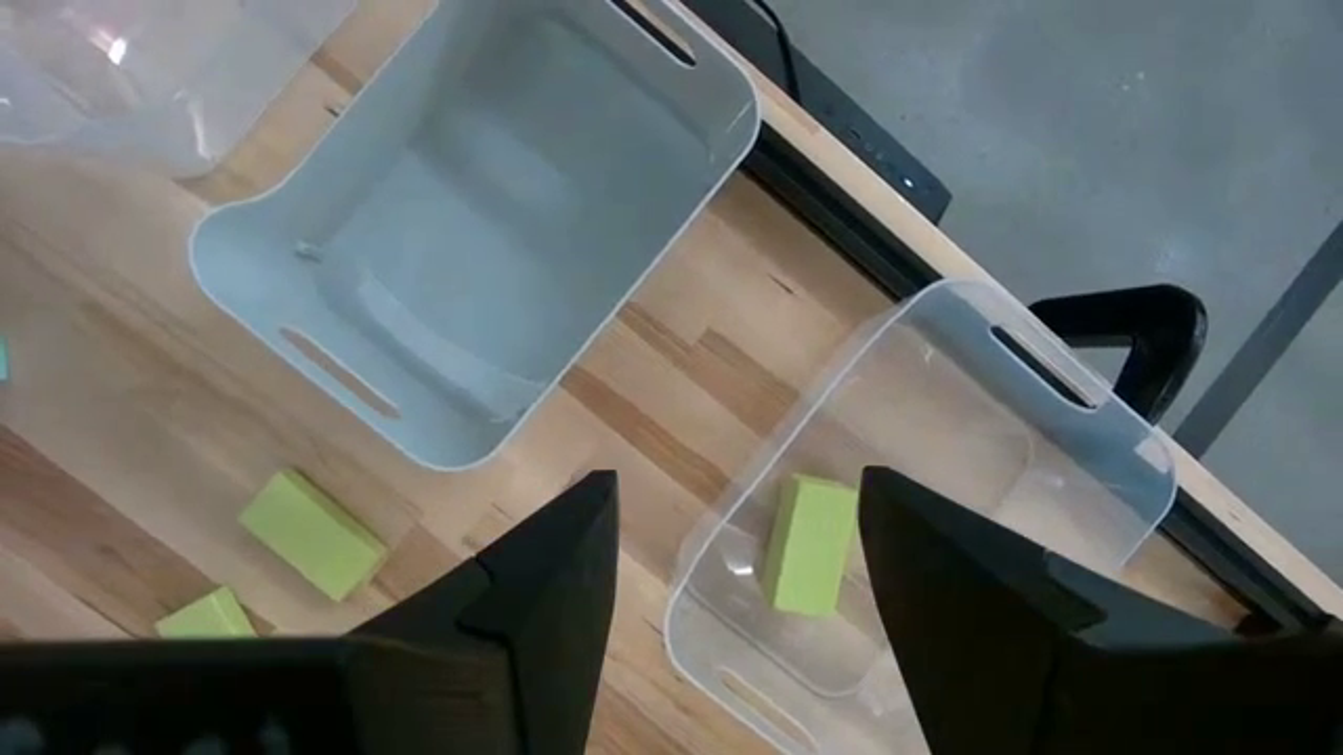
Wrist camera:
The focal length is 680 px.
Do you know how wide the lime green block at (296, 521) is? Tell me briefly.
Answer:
The real-world width of the lime green block at (296, 521) is close to 34 mm.
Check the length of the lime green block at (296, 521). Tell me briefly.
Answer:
Along its longest axis, the lime green block at (296, 521) measures 65 mm.
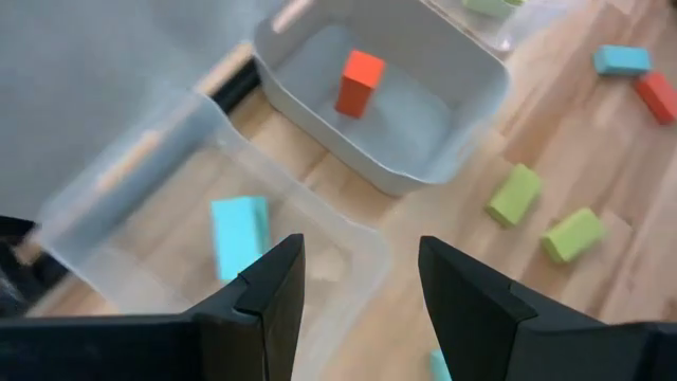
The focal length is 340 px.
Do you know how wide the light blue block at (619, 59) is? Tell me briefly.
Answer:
The real-world width of the light blue block at (619, 59) is close to 34 mm.
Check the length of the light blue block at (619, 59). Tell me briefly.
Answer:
Along its longest axis, the light blue block at (619, 59) measures 69 mm.
